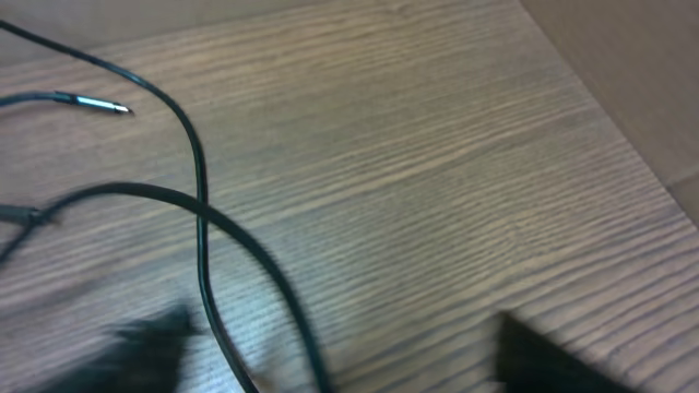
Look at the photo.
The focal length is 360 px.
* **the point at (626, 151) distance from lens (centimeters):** 25.6
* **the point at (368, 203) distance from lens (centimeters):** 22.3
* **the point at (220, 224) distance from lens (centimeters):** 21.0
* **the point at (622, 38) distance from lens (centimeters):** 25.4
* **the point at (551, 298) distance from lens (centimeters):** 20.8
